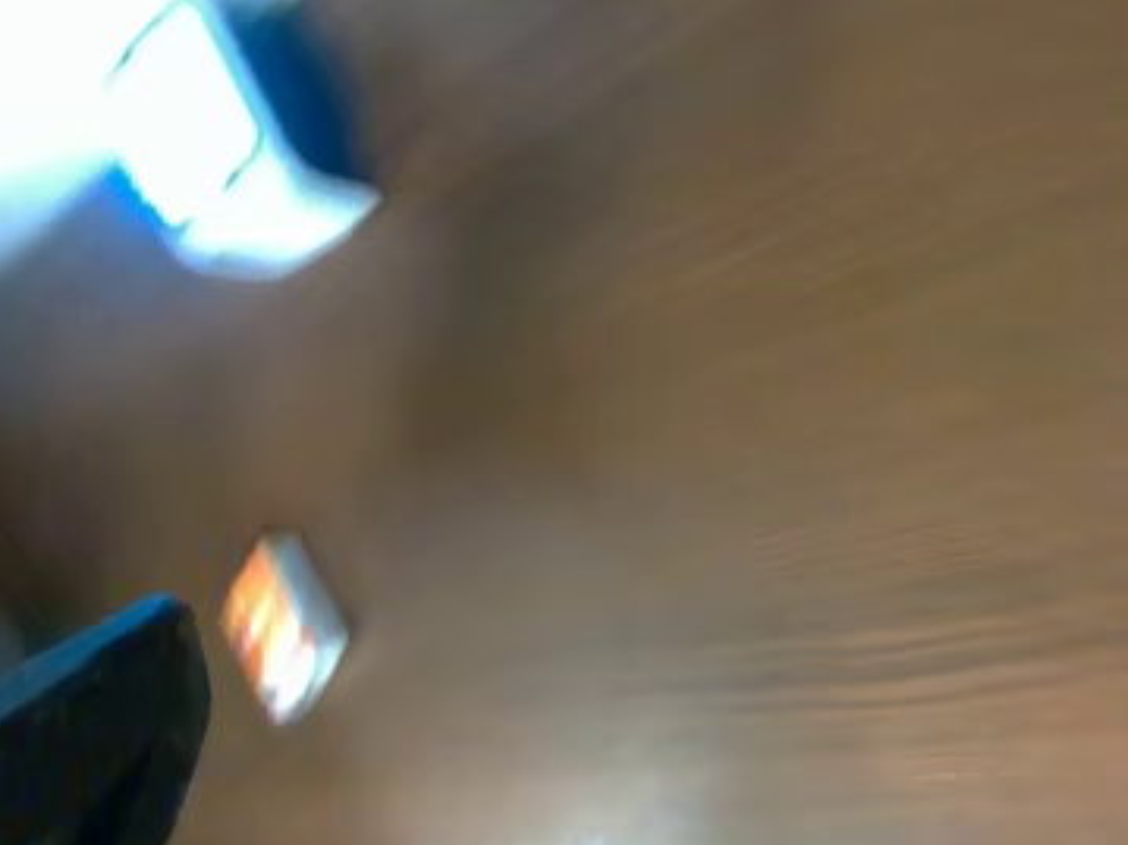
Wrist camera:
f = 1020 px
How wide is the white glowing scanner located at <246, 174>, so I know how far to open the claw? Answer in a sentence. To grasp the white glowing scanner located at <246, 174>, the gripper must open about 4.5 inches.
